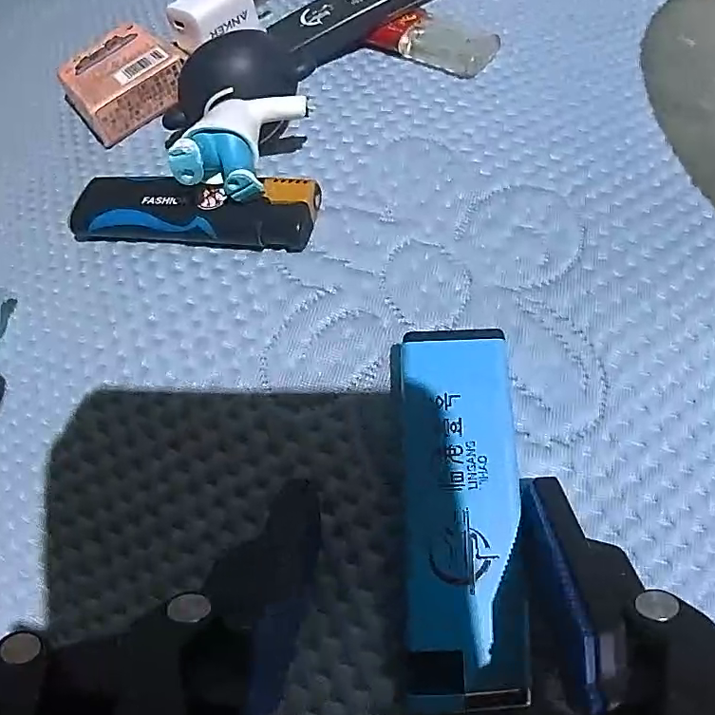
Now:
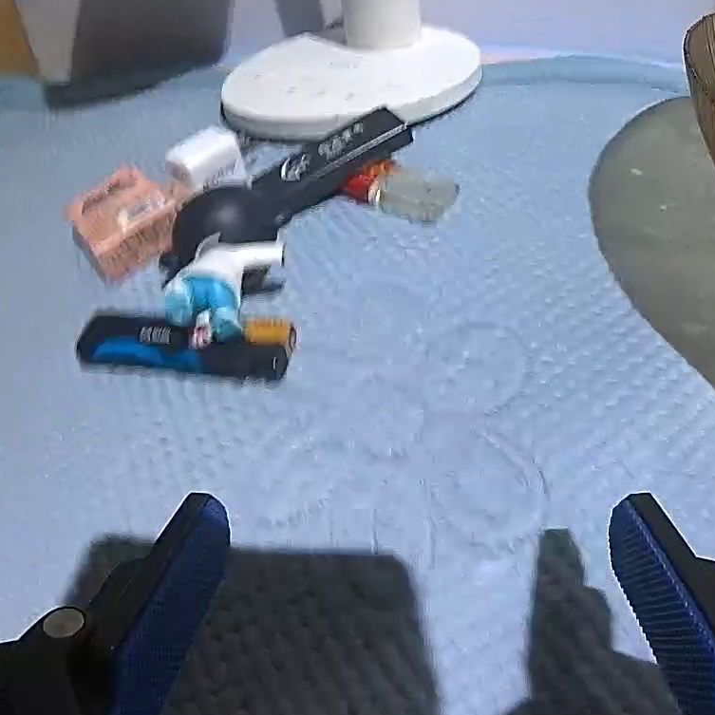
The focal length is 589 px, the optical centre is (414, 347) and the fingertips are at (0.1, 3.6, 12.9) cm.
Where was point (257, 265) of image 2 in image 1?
[276, 119]
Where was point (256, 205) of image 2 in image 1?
[273, 55]
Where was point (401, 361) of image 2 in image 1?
[440, 226]
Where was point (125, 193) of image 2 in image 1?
[124, 48]
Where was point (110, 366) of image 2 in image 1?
[109, 238]
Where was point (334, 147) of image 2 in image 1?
out of view
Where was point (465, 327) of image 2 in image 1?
[512, 191]
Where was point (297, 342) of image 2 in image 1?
[323, 202]
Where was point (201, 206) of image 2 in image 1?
[211, 57]
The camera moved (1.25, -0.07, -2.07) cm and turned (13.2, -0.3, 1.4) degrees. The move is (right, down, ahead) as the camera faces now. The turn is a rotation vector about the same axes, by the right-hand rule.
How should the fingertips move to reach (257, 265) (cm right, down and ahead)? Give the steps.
In image 1: (276, 119)
Lens distortion: too large to triangulate
Estimated depth ≈ 19.7 cm
Right of the camera ≈ -5.4 cm
Down from the camera ≈ -2.8 cm
Offset = (right, down, depth) - fingertips = (-5.4, -2.8, 19.7) - (0.1, 3.6, 12.9) = (-5.5, -6.4, 6.8) cm
Would closing now pinch that exact spot? no
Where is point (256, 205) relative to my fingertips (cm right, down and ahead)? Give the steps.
In image 1: (273, 55)
Lens distortion: too large to triangulate
Estimated depth ≈ 20.7 cm
Right of the camera ≈ -5.8 cm
Down from the camera ≈ -5.2 cm
Offset = (right, down, depth) - fingertips = (-5.8, -5.2, 20.7) - (0.1, 3.6, 12.9) = (-5.9, -8.8, 7.8) cm
Would closing now pinch that exact spot? no
